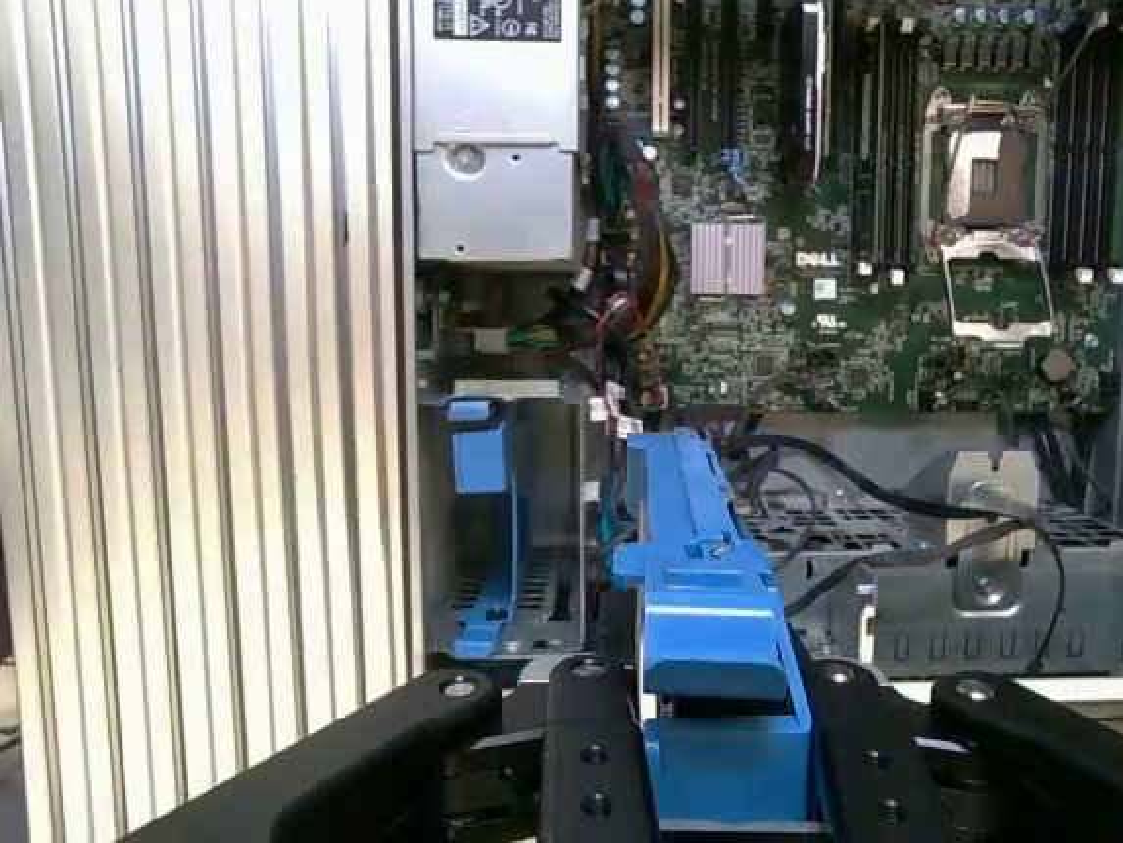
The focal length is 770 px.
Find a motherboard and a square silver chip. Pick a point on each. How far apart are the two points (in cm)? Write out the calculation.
Motherboard: pixel (877, 108), depth ≈ 45.3 cm
Square silver chip: pixel (726, 249), depth ≈ 45.7 cm
Gap in the image plane ≈ 12.2 cm
Depth gap = 45.7 - 45.3 = 0.4 cm
Straight-line distance = sqrt(gap in the image plane^2 + depth gap^2) = sqrt(12.2^2 + 0.4^2) = 12.2 cm
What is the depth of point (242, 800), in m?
0.079
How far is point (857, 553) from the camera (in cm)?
39.5
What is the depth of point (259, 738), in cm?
50.7
